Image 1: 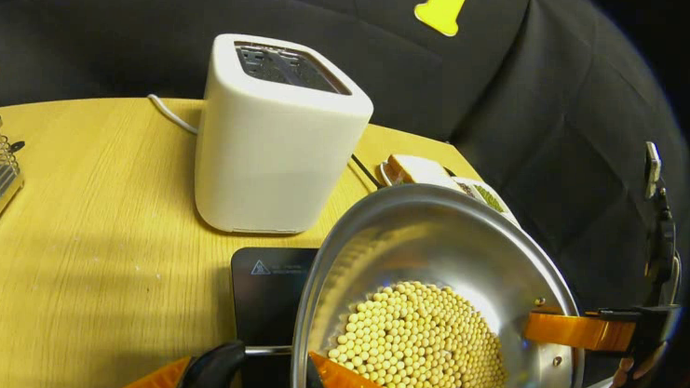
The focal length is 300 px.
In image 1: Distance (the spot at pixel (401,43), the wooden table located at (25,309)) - 0.869 m
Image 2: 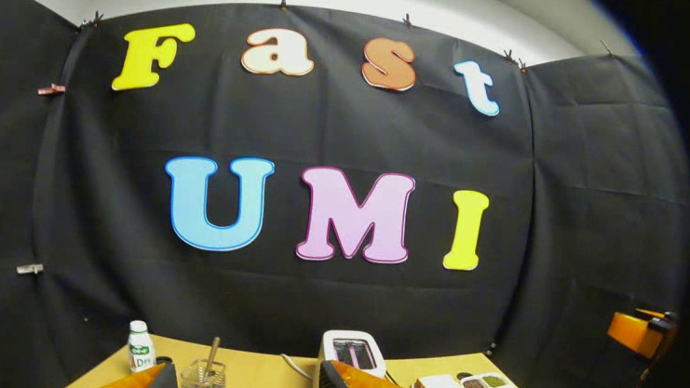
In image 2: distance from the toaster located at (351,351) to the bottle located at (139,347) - 0.477 m
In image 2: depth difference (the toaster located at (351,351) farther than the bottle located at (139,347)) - 0.160 m
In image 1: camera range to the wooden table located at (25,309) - 0.118 m
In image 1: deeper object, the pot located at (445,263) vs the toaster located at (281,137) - The pot
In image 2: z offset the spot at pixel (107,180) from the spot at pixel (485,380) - 0.127 m
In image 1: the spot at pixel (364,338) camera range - 0.183 m
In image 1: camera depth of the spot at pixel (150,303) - 0.189 m
